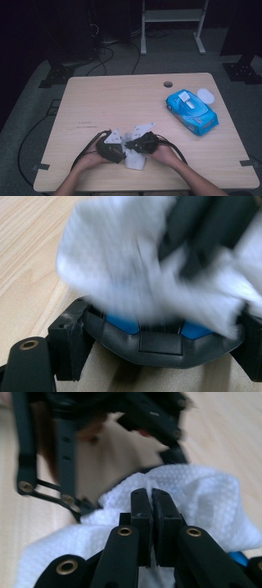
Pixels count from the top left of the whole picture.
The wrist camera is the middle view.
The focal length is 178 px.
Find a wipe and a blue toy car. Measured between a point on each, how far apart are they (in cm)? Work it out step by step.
Wipe: at (130, 270), depth ≈ 7.3 cm
Blue toy car: at (123, 323), depth ≈ 7.2 cm
Difference across the image ≈ 2.2 cm
Depth difference = 7.3 − 7.2 = 0.1 cm
Distance = √(difference across the image² + depth difference²) = √(2.2² + 0.1²) = 2.2 cm
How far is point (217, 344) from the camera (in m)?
0.065
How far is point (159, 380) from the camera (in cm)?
9.5
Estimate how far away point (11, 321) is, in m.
0.114
